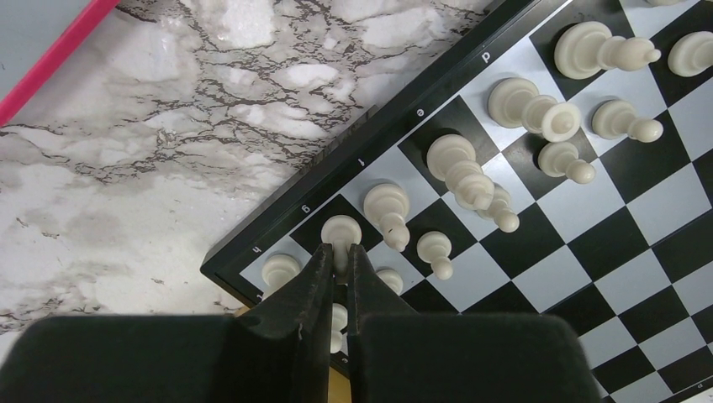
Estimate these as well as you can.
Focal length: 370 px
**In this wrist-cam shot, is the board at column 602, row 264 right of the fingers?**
Yes

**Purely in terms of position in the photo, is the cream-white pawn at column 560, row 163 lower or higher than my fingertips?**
Higher

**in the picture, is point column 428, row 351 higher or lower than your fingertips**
Lower

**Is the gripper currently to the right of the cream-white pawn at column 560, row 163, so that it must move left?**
No

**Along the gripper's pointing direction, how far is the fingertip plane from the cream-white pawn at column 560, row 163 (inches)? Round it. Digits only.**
1

